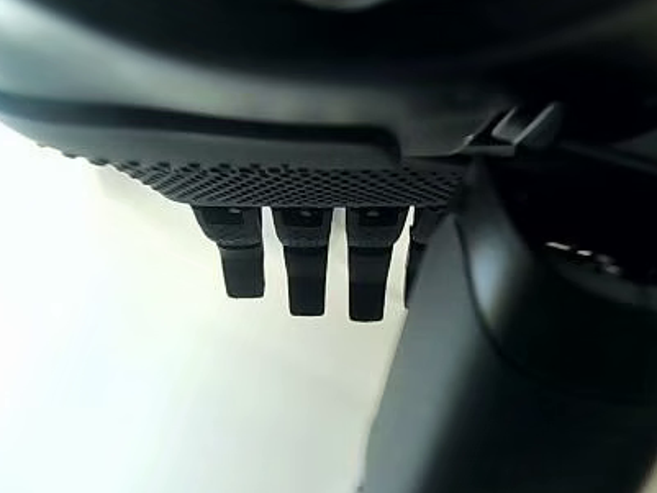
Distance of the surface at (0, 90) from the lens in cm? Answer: 6.0 cm.
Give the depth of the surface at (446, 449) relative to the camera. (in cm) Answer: 6.7 cm.
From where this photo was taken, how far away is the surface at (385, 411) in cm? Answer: 8.2 cm.
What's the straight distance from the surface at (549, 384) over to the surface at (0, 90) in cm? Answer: 7.3 cm.
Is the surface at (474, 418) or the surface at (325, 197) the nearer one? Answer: The surface at (474, 418).
